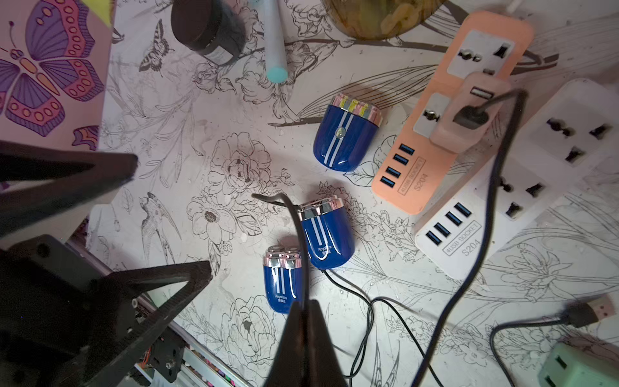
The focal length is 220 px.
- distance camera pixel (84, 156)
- 0.103 metres
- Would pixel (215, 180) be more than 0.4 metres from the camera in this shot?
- no
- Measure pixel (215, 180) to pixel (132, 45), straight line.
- 0.305 metres
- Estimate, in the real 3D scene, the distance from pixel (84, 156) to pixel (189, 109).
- 0.275 metres
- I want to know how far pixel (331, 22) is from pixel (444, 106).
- 0.159 metres
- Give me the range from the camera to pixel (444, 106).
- 0.183 metres
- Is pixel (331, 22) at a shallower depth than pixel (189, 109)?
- yes
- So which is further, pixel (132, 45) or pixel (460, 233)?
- pixel (132, 45)
